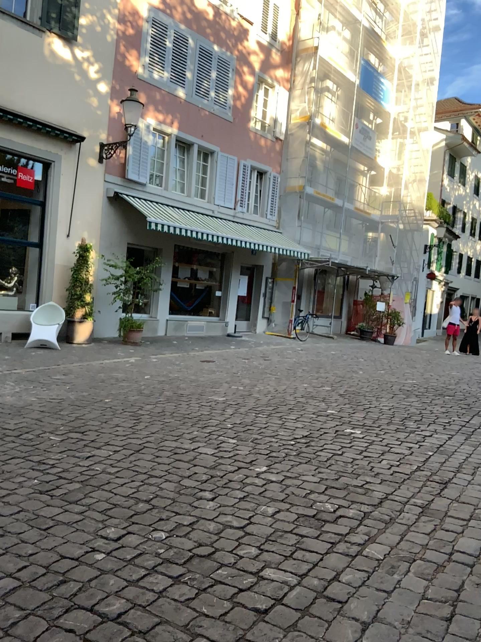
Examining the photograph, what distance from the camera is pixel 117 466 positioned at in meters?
3.59

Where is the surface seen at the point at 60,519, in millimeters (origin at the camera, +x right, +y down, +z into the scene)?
(-933, 1066, 2793)

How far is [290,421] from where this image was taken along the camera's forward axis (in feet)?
15.9

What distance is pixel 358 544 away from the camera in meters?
2.58

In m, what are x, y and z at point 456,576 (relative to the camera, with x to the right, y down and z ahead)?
(0.93, 1.13, 2.32)

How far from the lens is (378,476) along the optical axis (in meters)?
3.52

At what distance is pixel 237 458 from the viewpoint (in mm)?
3811

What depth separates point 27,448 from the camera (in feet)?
13.0

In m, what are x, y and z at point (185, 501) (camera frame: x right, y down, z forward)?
(-0.31, 1.06, 3.05)

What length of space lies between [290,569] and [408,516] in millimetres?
897

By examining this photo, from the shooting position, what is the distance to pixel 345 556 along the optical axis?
96.7 inches

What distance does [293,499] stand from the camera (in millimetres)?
3121

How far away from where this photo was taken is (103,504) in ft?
9.78

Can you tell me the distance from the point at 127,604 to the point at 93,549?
48 centimetres
